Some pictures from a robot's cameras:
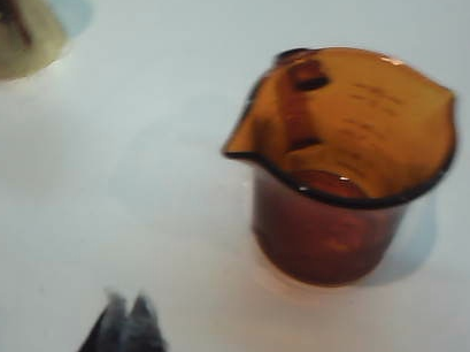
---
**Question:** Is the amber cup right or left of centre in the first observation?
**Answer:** right

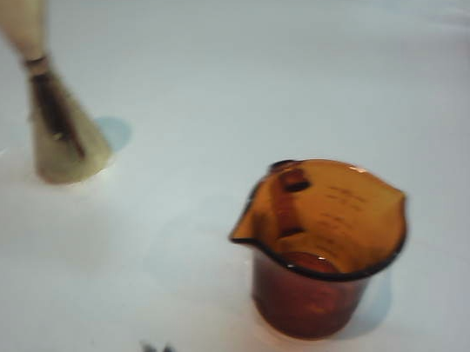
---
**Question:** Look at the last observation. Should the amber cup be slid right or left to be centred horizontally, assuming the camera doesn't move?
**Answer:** left

